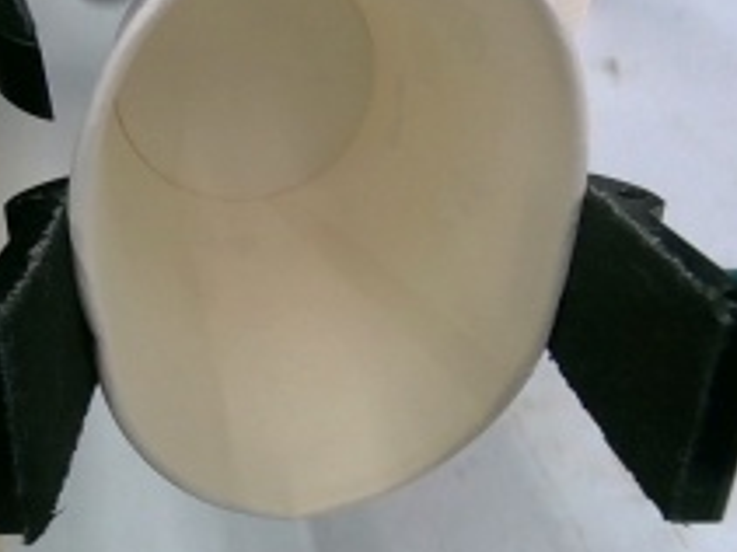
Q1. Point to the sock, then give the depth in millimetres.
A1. This photo doesn't show any sock.

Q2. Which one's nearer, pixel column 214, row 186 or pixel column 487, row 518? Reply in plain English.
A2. Looking at pixel column 214, row 186 and pixel column 487, row 518, what sits nearer the lens is pixel column 214, row 186.

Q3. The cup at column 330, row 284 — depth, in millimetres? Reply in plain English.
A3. Relative to the camera, the cup at column 330, row 284 sits at a depth of 136 millimeters.

